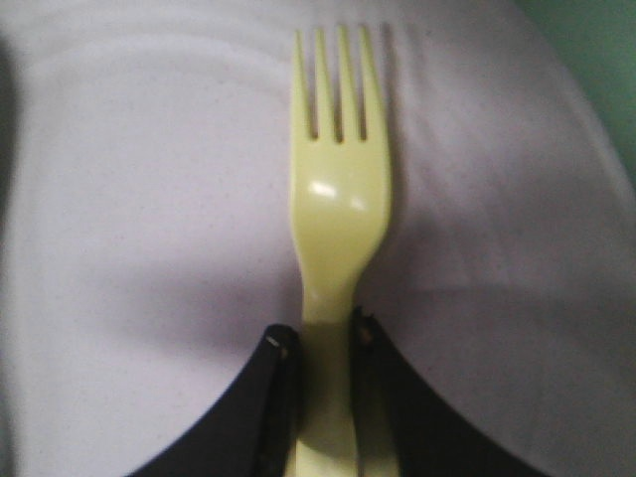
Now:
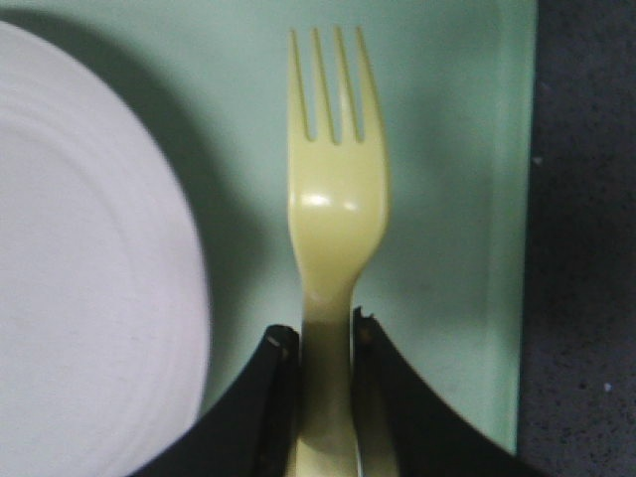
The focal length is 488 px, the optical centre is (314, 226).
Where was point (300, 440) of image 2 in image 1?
moved
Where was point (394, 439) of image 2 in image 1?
on the gripper
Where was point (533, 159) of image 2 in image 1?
out of view
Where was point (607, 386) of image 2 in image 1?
out of view
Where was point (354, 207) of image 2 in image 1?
moved
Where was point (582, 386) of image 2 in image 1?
out of view
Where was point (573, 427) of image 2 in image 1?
out of view
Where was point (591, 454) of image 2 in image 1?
out of view
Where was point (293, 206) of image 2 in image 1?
moved
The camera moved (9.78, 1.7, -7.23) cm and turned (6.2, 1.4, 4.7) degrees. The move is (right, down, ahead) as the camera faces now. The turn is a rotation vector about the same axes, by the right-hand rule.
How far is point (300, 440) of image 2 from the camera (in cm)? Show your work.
Match in image 1: it moved, so can't triangulate
Depth ~ 10.7 cm
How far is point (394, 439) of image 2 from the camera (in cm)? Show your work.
Match in image 1: it moves with the camera, so can't triangulate
Depth ~ 6.8 cm
